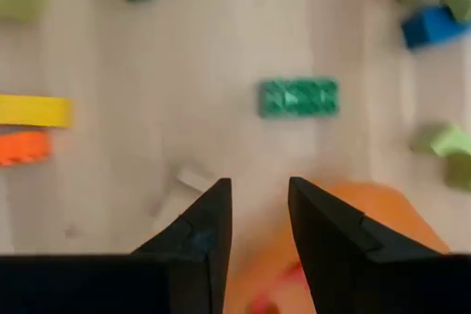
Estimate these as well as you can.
If the robot pushed the yellow bar sideways toward the green block near <297, 97>, would it push to the left or right, as seen by the camera?
Right
From the camera's view, which side of the yellow bar should you push, right or left, to slide it away from the green block near <297, 97>?
Right
